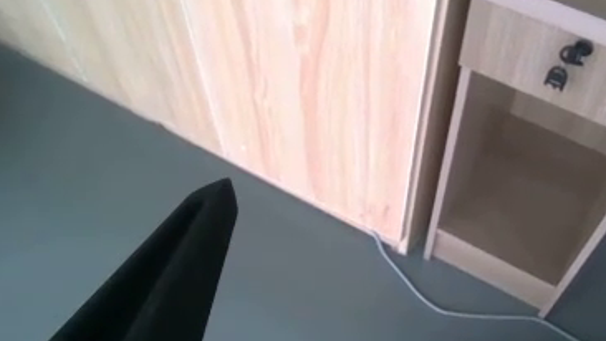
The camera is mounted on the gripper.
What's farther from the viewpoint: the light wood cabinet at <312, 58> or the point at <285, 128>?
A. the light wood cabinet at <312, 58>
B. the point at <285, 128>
B
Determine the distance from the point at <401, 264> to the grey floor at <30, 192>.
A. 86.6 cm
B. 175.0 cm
A
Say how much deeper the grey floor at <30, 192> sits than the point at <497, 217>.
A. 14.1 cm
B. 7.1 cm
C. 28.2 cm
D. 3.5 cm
C
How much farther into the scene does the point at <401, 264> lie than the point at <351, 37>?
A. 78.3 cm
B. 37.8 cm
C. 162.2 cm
B
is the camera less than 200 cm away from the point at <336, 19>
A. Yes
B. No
A
